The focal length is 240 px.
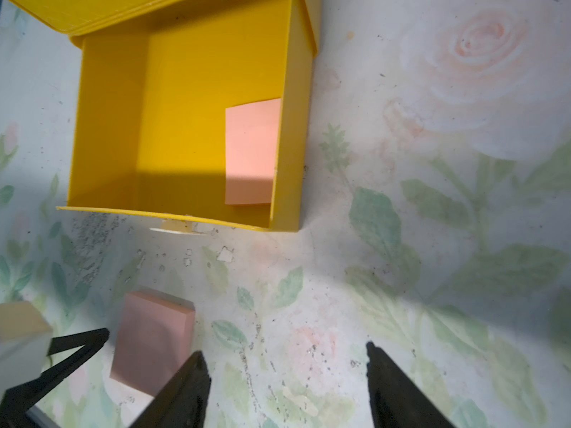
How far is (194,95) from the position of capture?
0.761ft

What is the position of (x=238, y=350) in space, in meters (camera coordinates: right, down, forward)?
(-0.039, 0.107, 0.197)

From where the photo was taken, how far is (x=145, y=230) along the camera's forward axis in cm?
24.5

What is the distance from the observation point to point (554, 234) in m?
0.141

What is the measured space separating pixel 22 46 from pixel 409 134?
1.793ft

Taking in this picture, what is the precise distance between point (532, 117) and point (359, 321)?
0.525 feet

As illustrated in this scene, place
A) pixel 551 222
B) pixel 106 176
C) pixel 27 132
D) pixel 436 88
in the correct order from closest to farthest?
pixel 551 222 → pixel 436 88 → pixel 106 176 → pixel 27 132

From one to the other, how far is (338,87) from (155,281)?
234mm

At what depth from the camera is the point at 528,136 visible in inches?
5.91

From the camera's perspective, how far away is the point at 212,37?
0.757ft

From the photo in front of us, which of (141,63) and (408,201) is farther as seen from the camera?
(141,63)

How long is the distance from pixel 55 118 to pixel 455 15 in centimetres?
44.6

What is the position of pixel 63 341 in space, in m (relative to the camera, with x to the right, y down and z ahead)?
(-0.184, 0.099, 0.192)

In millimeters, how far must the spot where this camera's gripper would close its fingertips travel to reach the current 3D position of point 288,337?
98

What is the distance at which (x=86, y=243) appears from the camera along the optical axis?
273mm

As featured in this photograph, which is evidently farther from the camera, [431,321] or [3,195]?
[3,195]

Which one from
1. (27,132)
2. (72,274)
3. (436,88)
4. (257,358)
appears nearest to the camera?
(436,88)

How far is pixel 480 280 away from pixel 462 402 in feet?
0.231

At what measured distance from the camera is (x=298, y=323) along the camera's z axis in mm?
183

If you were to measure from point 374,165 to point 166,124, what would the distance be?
0.660 ft

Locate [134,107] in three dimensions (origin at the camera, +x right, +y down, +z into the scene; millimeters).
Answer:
(-153, -100, 243)

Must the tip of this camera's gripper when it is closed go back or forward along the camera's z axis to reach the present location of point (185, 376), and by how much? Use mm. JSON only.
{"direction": "back", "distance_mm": 18}

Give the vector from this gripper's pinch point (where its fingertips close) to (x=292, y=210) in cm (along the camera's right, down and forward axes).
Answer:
(0.6, -5.6, 7.7)

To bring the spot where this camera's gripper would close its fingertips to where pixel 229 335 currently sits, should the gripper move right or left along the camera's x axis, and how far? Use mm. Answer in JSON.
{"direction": "left", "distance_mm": 46}

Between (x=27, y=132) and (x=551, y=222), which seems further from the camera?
(x=27, y=132)

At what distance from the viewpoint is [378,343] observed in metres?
0.164

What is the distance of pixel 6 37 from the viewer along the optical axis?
1.239ft
